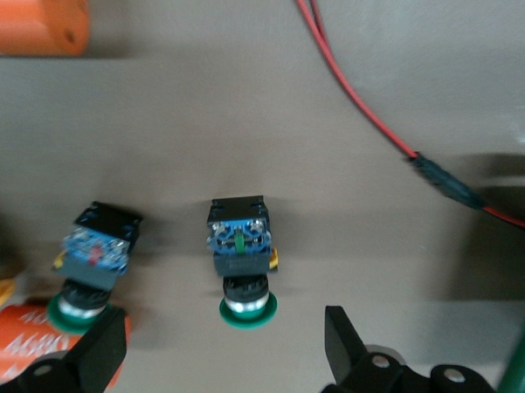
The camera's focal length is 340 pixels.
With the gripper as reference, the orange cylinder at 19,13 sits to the left.
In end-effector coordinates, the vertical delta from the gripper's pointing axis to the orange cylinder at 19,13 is 13.2 centimetres up.
